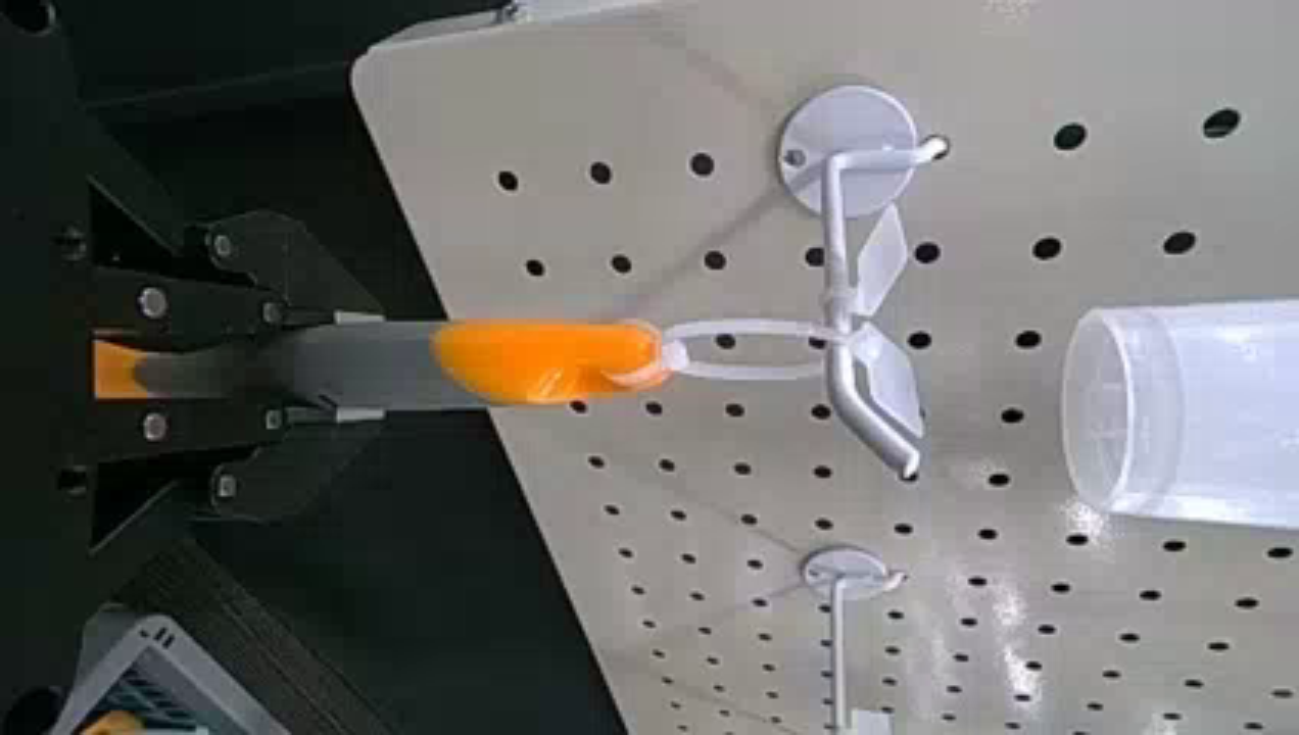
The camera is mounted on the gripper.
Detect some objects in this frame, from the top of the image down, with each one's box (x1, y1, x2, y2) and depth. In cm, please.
- white pegboard: [355, 0, 1299, 735], 15.1 cm
- metal pegboard hook: [778, 86, 950, 481], 15.9 cm
- clear plastic container: [1063, 300, 1299, 527], 8.1 cm
- metal pegboard hook: [803, 545, 907, 735], 26.4 cm
- gray plastic crate: [52, 609, 288, 735], 24.6 cm

